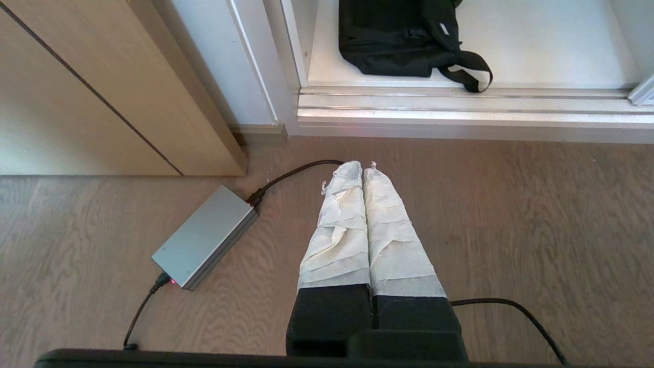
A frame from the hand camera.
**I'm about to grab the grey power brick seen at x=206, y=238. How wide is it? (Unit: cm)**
The grey power brick seen at x=206, y=238 is approximately 11.4 cm in width.

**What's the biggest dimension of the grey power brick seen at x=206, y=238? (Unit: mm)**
The longest side of the grey power brick seen at x=206, y=238 is approximately 218 mm.

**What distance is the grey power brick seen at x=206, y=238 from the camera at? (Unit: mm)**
Seen from the camera, the grey power brick seen at x=206, y=238 lies at a depth of 711 mm.

